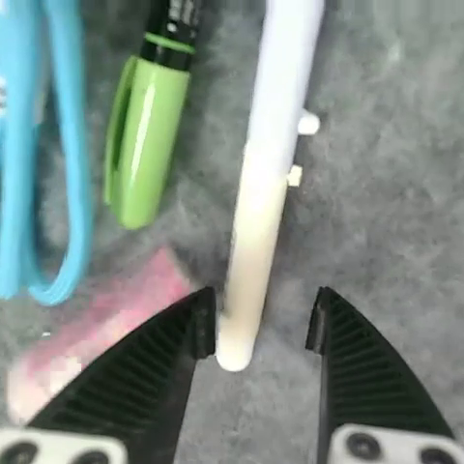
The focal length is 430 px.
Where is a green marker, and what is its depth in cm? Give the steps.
Position in the image: (151, 96)
Edges: (114, 103), (180, 118)
Span in the image = √((180 - 114)² + (118 - 103)²) = 68 px
Actual span ≈ 1.6 cm
Depth = focal length × actual span / span in the image = 430 × 1.6 / 68 = 10.1 cm
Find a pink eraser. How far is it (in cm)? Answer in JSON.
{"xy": [121, 304], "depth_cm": 12.5}
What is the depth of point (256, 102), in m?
0.102
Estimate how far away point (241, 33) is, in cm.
10.2
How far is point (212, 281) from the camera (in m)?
0.130
